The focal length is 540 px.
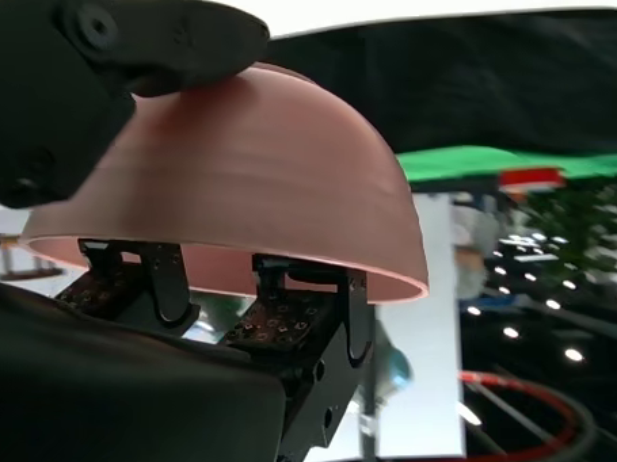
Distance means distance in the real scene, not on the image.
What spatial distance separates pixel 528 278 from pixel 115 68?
16.278 ft

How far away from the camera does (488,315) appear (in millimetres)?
4772

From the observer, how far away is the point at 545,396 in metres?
4.055

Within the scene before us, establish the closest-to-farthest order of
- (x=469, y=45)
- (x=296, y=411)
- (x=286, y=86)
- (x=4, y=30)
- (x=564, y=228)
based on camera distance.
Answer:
(x=4, y=30)
(x=296, y=411)
(x=286, y=86)
(x=469, y=45)
(x=564, y=228)

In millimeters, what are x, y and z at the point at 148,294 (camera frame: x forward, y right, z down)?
(123, -37, 15)

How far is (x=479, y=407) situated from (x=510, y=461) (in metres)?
0.938

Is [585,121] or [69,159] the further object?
[585,121]

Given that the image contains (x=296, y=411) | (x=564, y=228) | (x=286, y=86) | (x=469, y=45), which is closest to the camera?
(x=296, y=411)

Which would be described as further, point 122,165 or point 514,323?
point 514,323

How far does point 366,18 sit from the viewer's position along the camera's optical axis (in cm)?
48.1

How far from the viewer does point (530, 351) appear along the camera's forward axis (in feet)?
15.021

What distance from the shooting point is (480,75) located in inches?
29.54

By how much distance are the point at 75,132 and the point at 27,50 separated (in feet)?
0.042

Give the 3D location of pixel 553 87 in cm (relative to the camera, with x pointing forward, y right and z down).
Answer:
(78.8, 35.8, -21.0)

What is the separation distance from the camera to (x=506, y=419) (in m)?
4.074

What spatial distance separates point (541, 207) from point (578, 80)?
9.747 feet

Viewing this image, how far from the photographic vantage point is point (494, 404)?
4.316 m

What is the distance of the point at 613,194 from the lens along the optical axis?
3140 mm

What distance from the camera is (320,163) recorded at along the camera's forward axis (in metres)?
0.130

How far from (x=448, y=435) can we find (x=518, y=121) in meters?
1.417

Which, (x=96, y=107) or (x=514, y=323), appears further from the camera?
(x=514, y=323)

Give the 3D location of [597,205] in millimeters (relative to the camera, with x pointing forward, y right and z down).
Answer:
(3170, 1693, -151)

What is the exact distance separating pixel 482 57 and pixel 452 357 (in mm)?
1368
